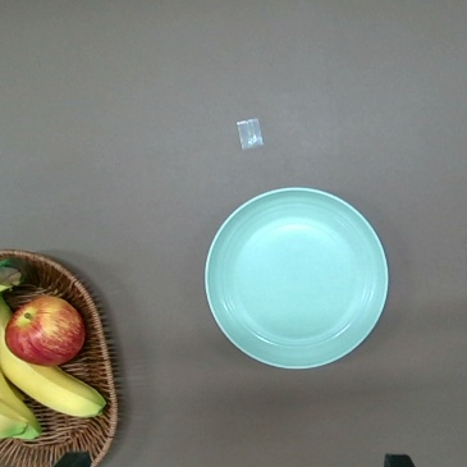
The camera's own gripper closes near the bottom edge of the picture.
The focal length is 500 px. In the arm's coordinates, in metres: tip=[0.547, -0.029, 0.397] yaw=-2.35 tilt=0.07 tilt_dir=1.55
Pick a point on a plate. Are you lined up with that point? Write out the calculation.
Plate: at (296, 261)
Going straight down, the gripper lands at: (279, 283)
Error right in the image ~ 0.019 m
Error up in the image ~ 0.024 m
Image right, in the arm's axes = (cos(yaw), sin(yaw)) = (cos(-2.35), sin(-2.35)) = (-0.703, -0.711)
Image up, in the arm's axes = (-sin(yaw), cos(yaw)) = (0.711, -0.703)
Move = error right * image right + error up * image up = 0.019 * (-0.703, -0.711) + 0.024 * (0.711, -0.703) = (0.004, -0.030) m
Target = tip + move = (0.547, -0.029) + (0.004, -0.030) = (0.551, -0.059) m
Length of the move = sqrt(0.004**2 + (-0.030)**2) = 0.030 m
Lined up (within 0.02 m)? 0.030 >= 0.02, so no
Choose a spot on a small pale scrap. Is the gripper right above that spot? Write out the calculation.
Small pale scrap: at (250, 136)
Going straight down, the gripper lands at: (279, 283)
Error right in the image ~ -0.030 m
Error up in the image ~ 0.163 m
Image right, in the arm's axes = (cos(yaw), sin(yaw)) = (cos(-2.35), sin(-2.35)) = (-0.703, -0.711)
Image up, in the arm's axes = (-sin(yaw), cos(yaw)) = (0.711, -0.703)
Move = error right * image right + error up * image up = -0.030 * (-0.703, -0.711) + 0.163 * (0.711, -0.703) = (0.137, -0.093) m
Target = tip + move = (0.547, -0.029) + (0.137, -0.093) = (0.684, -0.122) m
Length of the move = sqrt(0.137**2 + (-0.093)**2) = 0.166 m
Lined up (within 0.02 m)? 0.166 >= 0.02, so no
